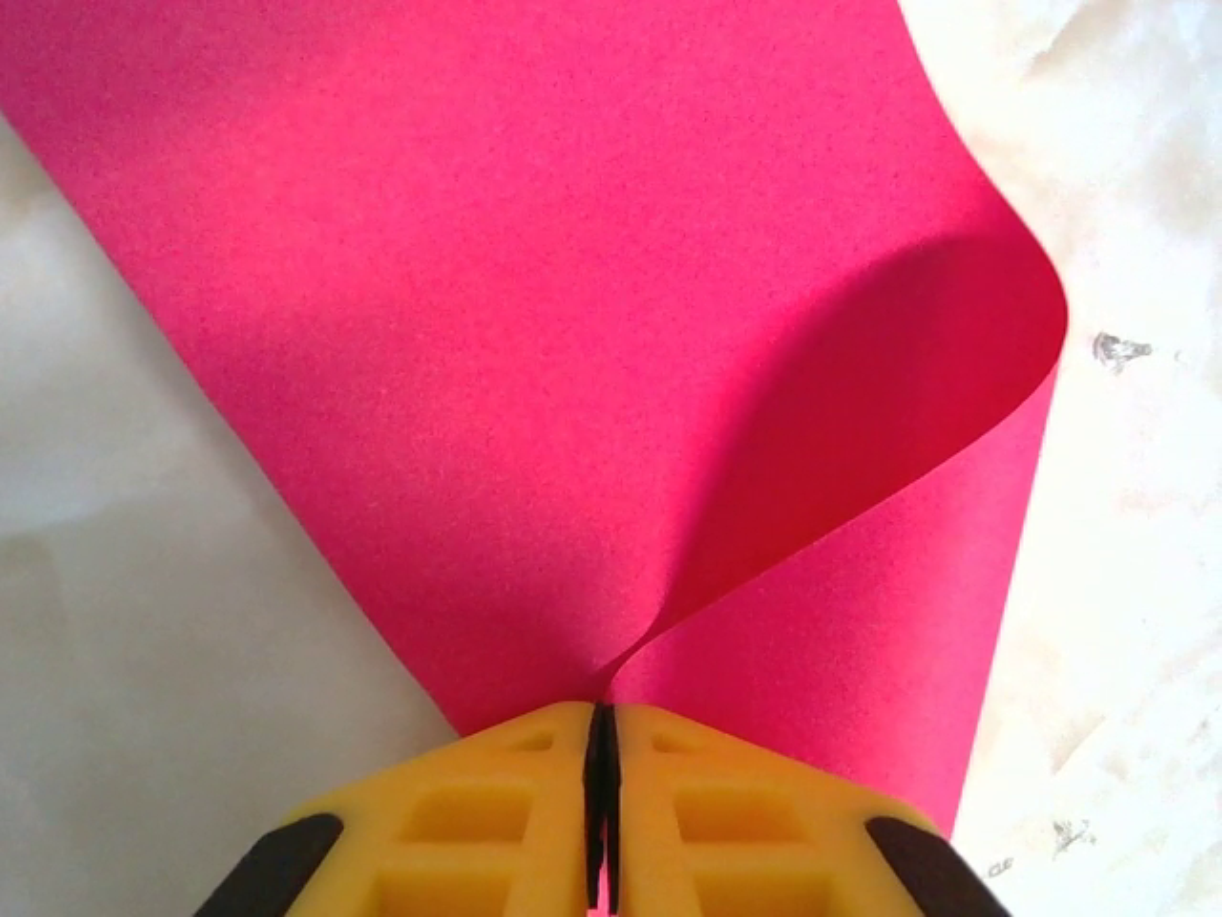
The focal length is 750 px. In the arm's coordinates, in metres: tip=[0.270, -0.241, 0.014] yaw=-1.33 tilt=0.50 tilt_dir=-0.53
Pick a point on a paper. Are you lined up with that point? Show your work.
Paper: pixel (631, 329)
Going straight down, the gripper lands at: (600, 734)
Gap right in the picture ~ 0.003 m
Gap up in the picture ~ 0.051 m
Picture right, in the arm's axes = (cos(yaw), sin(yaw)) = (cos(-1.33), sin(-1.33)) = (0.238, -0.971)
Picture up, in the arm's axes = (-sin(yaw), cos(yaw)) = (0.971, 0.238)
Move = gap right * picture right + gap up * picture up = 0.003 * (0.238, -0.971) + 0.051 * (0.971, 0.238) = (0.050, 0.009) m
Goal = tip + move = (0.270, -0.241) + (0.050, 0.009) = (0.320, -0.232) m
Length of the move = sqrt(0.050**2 + 0.009**2) = 0.051 m
Lined up (within 0.02 m)? 0.051 >= 0.02, so no
